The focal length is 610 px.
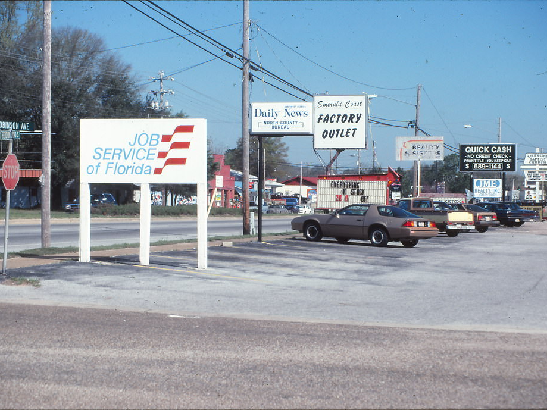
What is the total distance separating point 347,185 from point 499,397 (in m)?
31.0

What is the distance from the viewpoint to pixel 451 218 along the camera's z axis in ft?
96.5

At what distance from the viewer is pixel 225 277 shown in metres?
13.2

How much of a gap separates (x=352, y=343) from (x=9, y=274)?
26.8ft

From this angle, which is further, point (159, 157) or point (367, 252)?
point (367, 252)

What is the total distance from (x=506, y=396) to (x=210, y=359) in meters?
2.94

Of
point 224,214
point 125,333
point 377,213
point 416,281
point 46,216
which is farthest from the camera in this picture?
point 224,214

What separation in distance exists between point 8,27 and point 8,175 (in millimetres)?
38953

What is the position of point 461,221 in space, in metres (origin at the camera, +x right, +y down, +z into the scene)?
(9.17, 0.81, 29.62)

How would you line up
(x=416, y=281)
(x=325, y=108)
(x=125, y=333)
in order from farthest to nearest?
(x=325, y=108) > (x=416, y=281) > (x=125, y=333)

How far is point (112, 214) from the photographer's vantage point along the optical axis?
45.1m

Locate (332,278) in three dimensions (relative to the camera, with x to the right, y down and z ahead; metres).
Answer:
(1.28, 1.60, 13.25)

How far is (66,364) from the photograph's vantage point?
6.21 metres

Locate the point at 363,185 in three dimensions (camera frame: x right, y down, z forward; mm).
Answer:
(5303, -1159, 35928)

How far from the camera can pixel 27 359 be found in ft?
20.9

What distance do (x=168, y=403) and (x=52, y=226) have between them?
96.0 ft

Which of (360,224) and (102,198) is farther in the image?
(102,198)

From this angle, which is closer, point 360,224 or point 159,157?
point 159,157

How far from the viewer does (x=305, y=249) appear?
20.3 meters

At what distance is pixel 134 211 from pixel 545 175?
49183mm

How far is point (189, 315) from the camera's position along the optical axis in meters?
8.98

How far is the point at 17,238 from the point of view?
74.9 feet

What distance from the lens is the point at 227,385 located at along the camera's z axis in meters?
5.61
